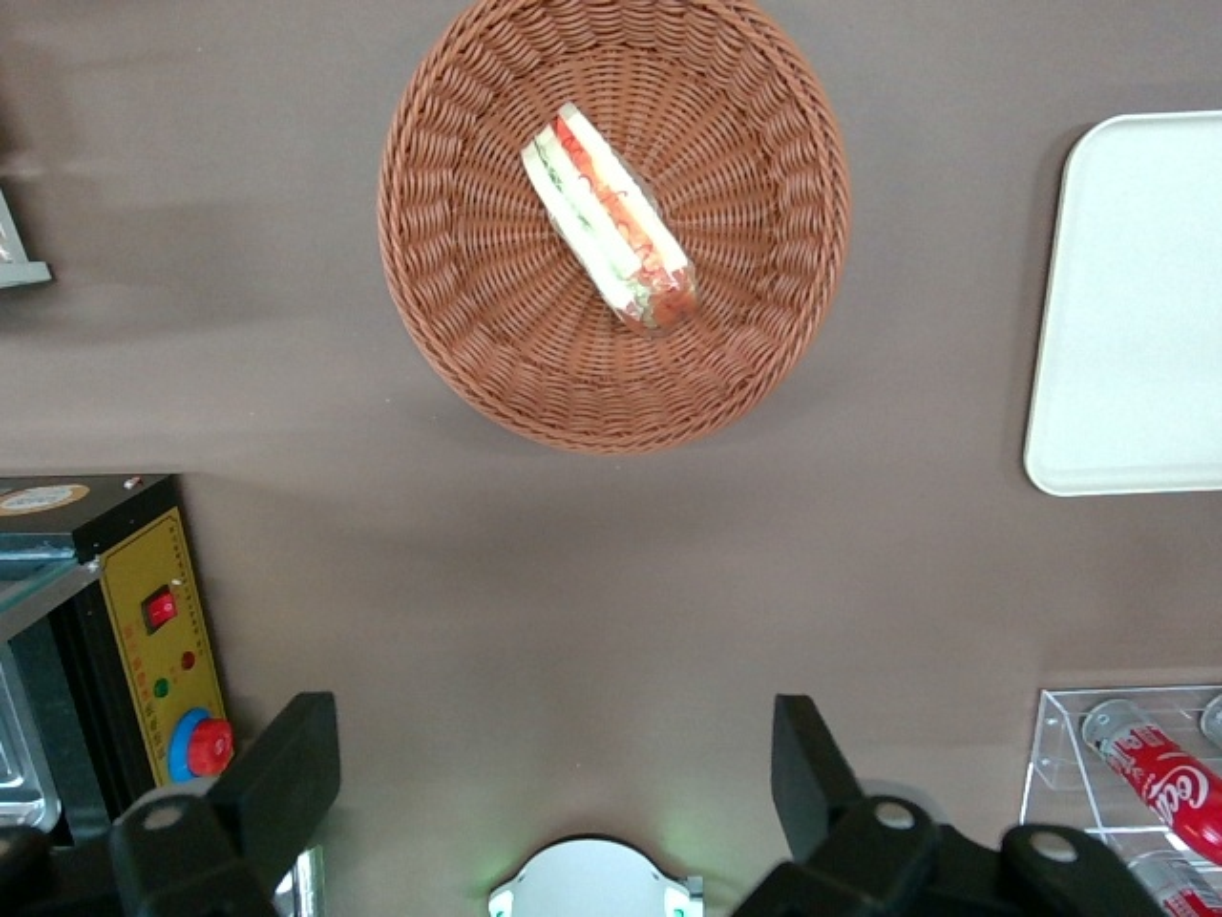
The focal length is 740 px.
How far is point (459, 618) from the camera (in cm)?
60.9
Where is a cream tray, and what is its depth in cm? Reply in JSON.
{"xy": [1144, 304], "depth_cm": 52.2}
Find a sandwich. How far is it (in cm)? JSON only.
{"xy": [611, 214], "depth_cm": 41.8}
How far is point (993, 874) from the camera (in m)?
0.10
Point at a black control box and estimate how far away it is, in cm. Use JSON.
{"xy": [163, 639], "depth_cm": 54.0}
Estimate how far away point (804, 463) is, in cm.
56.4
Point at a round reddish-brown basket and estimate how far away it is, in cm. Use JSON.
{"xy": [457, 323], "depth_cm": 50.6}
